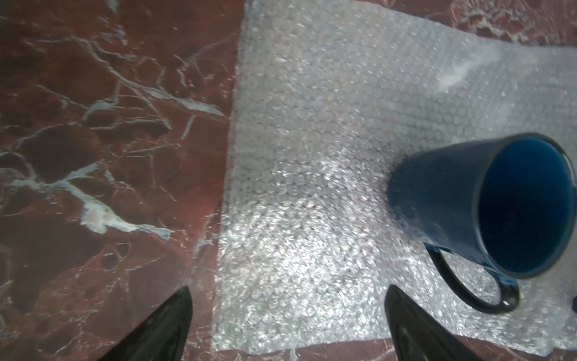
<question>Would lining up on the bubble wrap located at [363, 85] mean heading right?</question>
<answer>Yes</answer>
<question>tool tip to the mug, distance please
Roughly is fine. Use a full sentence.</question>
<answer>From the end effector fingertips to the mug it is 12 cm.</answer>
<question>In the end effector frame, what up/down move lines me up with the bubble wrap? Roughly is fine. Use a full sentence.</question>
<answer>In the end effector's frame, the bubble wrap's up/down displacement from the approach line is 8 cm up.</answer>
